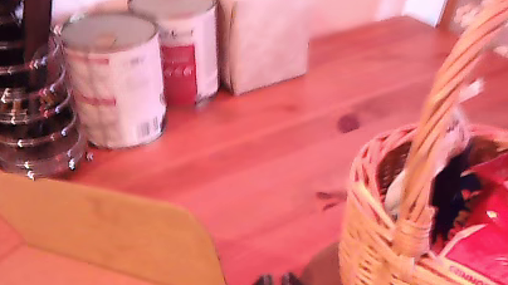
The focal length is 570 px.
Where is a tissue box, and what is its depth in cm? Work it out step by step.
Position in the image: (262, 18)
Opposite edges: (219, 36), (306, 15)
Apparent size = sqrt((306 - 219)**2 + (36 - 15)**2) = 89 px
Actual size ~ 11.4 cm
Distance from the camera = focal length * actual size / apparent size = 570 * 11.4 / 89 = 73.0 cm
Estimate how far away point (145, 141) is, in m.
0.63
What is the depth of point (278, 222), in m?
0.52
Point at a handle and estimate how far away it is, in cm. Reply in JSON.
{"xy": [413, 230], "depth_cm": 30.2}
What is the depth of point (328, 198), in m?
0.55
